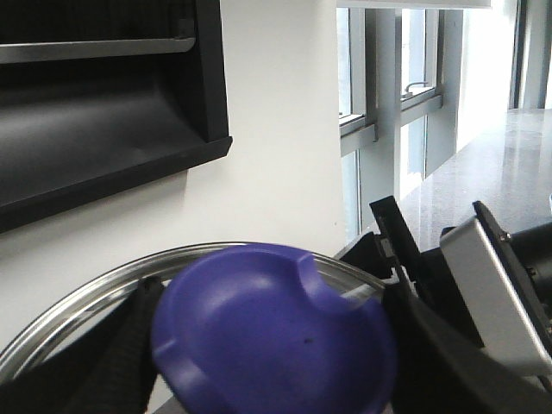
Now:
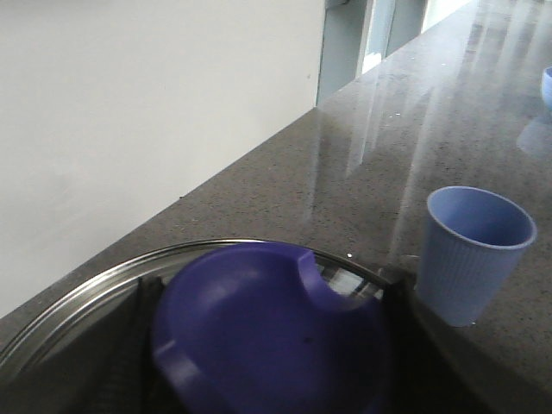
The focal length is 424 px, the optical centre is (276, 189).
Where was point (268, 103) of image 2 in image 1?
hidden
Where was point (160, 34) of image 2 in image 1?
[213, 225]
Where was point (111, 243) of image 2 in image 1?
hidden
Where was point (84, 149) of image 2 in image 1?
hidden
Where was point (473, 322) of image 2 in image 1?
out of view
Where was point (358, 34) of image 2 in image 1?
[390, 165]
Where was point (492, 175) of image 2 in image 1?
hidden
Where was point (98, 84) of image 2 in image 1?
hidden
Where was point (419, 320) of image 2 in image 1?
on the gripper
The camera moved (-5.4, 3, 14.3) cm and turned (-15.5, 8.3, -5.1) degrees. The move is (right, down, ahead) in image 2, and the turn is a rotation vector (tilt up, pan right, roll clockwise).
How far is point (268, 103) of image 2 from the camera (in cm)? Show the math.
Match in image 1: hidden, so can't triangulate
Depth by eye: about 62.5 cm
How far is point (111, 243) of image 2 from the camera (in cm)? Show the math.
Match in image 1: hidden, so can't triangulate
Depth by eye: about 43.1 cm
